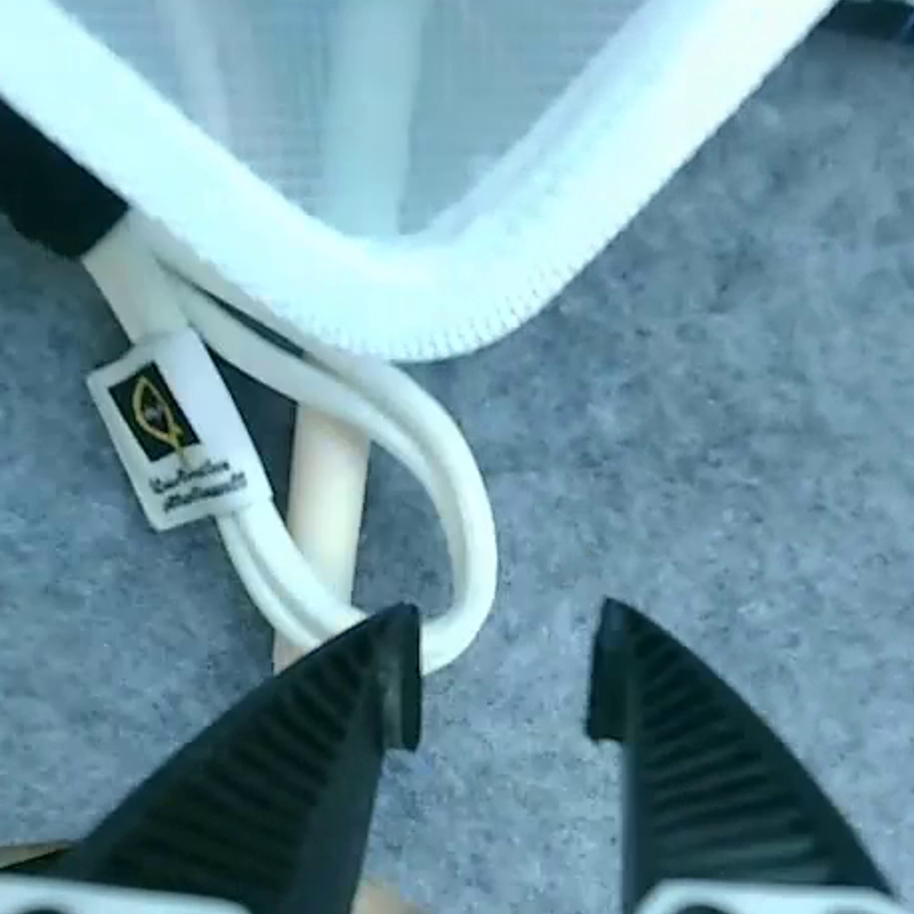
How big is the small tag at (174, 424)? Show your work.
Actual span: about 2.9 cm
Edges: (138, 345), (215, 514)
Span in the image = sqrt((215 - 138)^2 + (514 - 345)^2) = 186 px
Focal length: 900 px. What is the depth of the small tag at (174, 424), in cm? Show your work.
Distance = focal length * actual span / span in the image = 900 * 2.9 / 186 = 14.0 cm
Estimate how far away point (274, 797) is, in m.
0.090
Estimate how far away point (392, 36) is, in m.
0.130
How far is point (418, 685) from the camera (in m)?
0.124
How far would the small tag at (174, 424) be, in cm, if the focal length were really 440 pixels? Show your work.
Distance = focal length * actual span / span in the image = 440 * 2.9 / 186 = 6.9 cm
